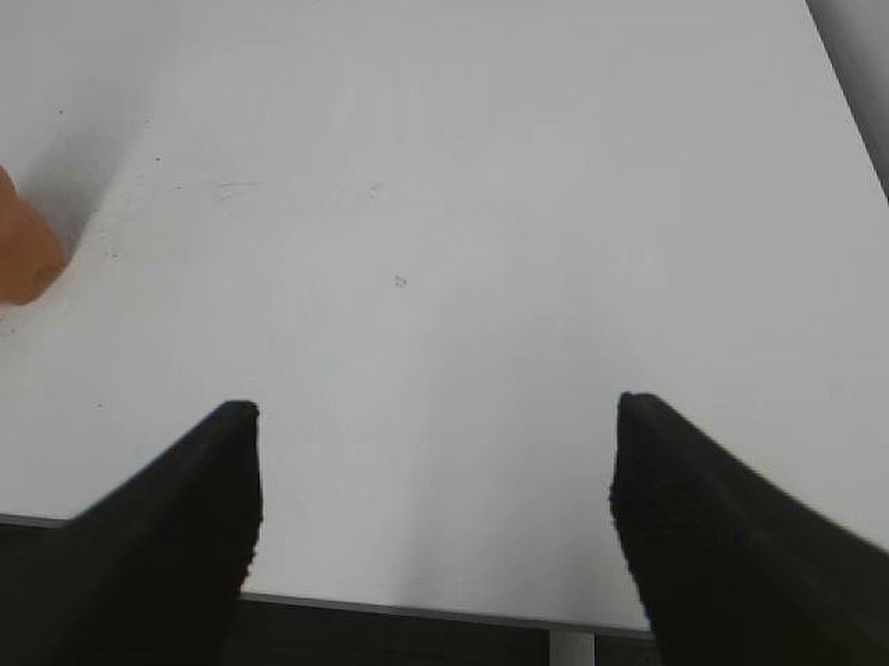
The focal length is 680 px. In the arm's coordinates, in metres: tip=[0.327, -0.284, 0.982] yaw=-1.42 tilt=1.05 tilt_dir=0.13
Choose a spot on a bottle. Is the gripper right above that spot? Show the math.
Bottle: pixel (25, 251)
Where the gripper would land: (417, 656)
Offset right in the picture ≈ -0.223 m
Offset up in the picture ≈ 0.208 m
Picture right, in the arm's axes = (cos(yaw), sin(yaw)) = (cos(-1.42), sin(-1.42)) = (0.150, -0.989)
Picture up, in the arm's axes = (-sin(yaw), cos(yaw)) = (0.989, 0.150)
Move = offset right · picture right + offset up · picture up = -0.223 · (0.150, -0.989) + 0.208 · (0.989, 0.150) = (0.172, 0.252) m
Target = tip + move = (0.327, -0.284) + (0.172, 0.252) = (0.499, -0.032) m
Distance to move = √(0.172² + 0.252²) = 0.305 m
Lined up (within 0.02 m)? 0.305 ≥ 0.02, so no
